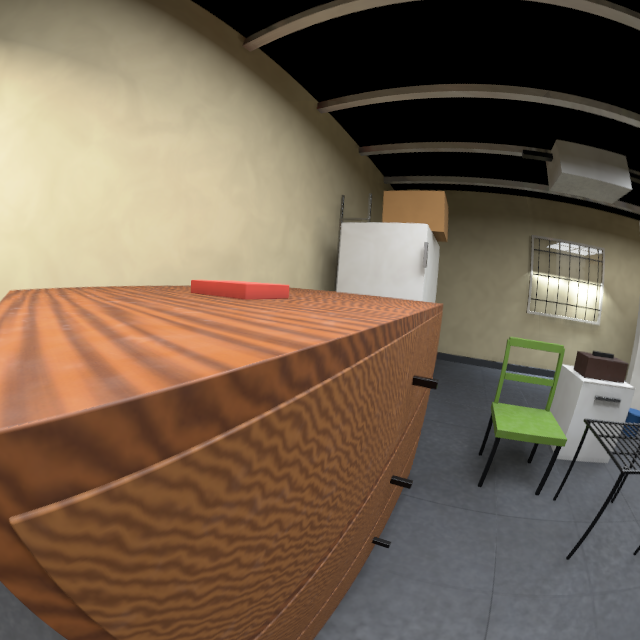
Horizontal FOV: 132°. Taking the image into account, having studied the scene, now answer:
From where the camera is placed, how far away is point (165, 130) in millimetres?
1200

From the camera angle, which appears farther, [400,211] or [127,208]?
[400,211]

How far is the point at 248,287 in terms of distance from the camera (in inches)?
25.93

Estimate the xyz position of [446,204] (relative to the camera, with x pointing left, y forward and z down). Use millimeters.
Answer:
(-1367, 2623, -1248)

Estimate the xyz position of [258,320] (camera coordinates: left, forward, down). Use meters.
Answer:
(0.080, 0.355, 0.001)

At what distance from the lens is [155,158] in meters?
1.209

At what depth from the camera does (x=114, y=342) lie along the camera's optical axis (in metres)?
0.179

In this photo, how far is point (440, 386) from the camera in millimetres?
3487

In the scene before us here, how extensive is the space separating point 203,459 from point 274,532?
0.151 m

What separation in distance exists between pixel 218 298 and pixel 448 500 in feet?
5.692

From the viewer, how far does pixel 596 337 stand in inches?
132.49

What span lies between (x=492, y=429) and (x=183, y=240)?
3069 mm

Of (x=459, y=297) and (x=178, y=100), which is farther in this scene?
(x=459, y=297)

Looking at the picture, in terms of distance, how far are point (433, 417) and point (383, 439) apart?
2360 millimetres

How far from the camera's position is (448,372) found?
4147 mm

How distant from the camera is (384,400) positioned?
1.636ft

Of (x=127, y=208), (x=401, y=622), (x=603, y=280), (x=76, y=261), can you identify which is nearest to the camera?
(x=401, y=622)

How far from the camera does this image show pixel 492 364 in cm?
444.5

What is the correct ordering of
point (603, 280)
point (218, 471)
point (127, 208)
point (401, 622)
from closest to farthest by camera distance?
point (218, 471) < point (401, 622) < point (127, 208) < point (603, 280)

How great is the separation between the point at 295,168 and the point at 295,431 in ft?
8.579

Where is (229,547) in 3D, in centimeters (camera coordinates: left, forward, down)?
(7.1, 16.0, 17.9)

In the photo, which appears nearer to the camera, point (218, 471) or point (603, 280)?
point (218, 471)

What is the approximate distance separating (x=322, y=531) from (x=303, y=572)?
81mm
